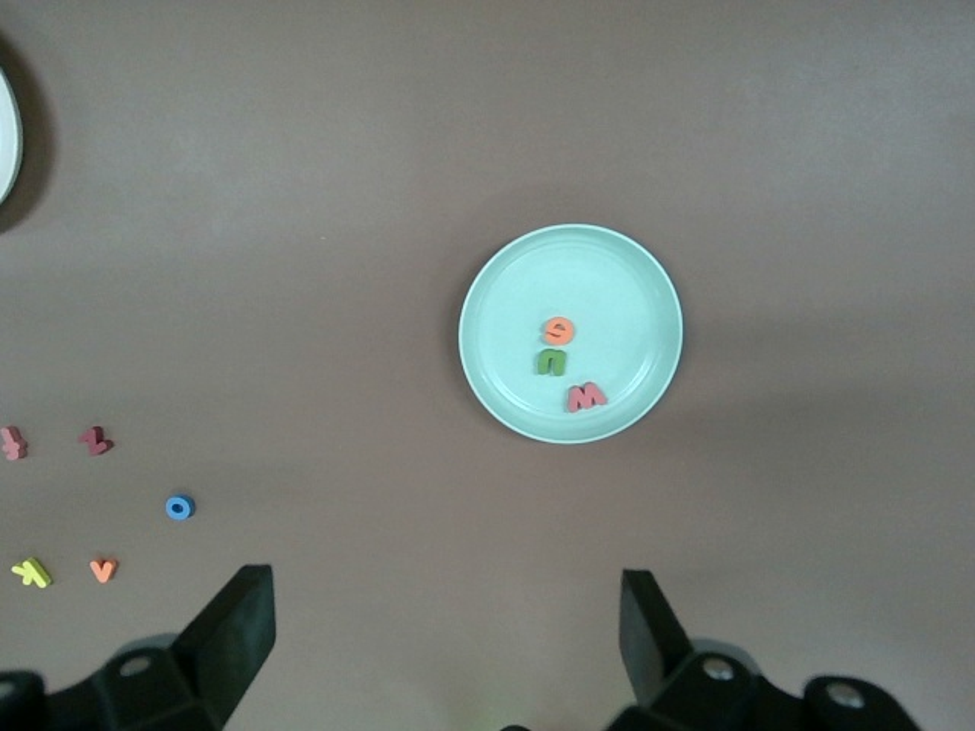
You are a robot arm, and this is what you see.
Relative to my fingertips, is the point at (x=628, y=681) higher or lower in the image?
lower
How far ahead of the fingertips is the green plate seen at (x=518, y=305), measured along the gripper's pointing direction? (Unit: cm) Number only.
38.2
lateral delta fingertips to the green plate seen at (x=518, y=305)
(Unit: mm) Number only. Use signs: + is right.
39
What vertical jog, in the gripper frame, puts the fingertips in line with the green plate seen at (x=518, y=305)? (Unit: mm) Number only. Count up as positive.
73
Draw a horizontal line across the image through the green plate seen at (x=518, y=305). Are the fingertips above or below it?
below
